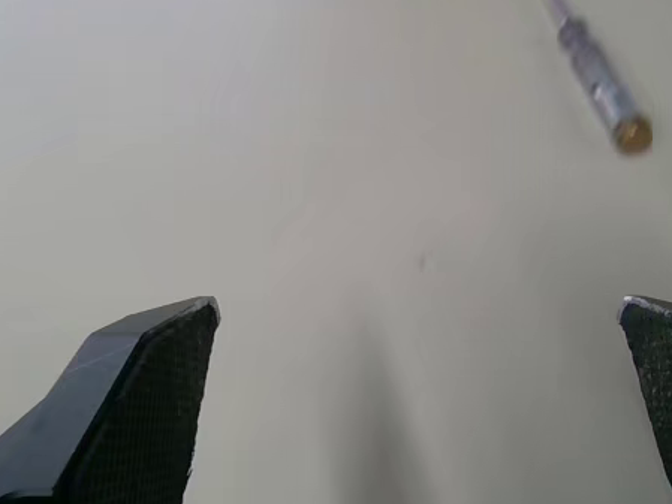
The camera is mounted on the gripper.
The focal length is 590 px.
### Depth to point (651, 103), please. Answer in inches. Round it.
8 in

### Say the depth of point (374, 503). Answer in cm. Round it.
14 cm

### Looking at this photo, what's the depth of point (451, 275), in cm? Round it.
18 cm

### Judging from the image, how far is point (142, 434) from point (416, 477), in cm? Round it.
9 cm

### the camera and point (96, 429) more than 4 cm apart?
yes

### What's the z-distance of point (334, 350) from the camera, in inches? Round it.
7 in

